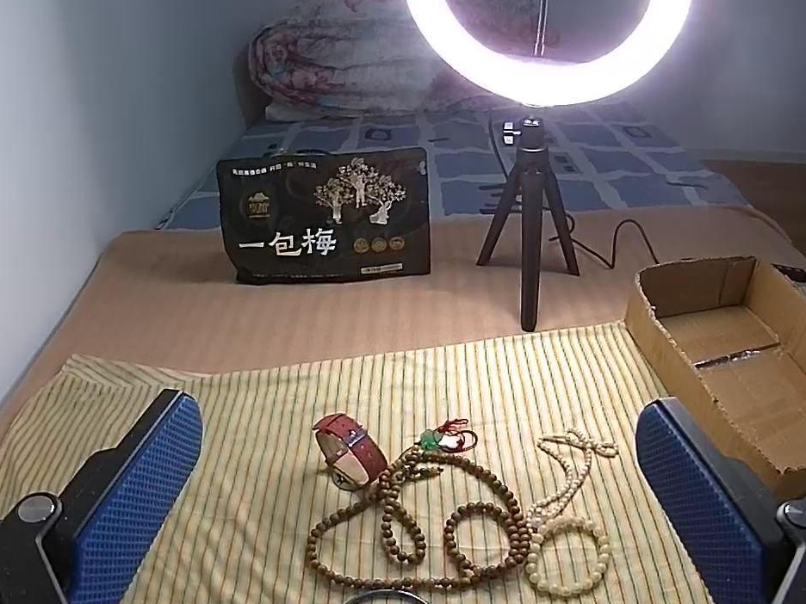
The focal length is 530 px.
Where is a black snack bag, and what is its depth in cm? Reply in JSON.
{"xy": [299, 215], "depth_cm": 58.2}
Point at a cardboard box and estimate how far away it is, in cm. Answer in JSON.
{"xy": [772, 382], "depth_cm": 40.3}
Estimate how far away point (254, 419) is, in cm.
42.2
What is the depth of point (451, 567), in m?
0.300
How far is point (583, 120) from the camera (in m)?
1.205
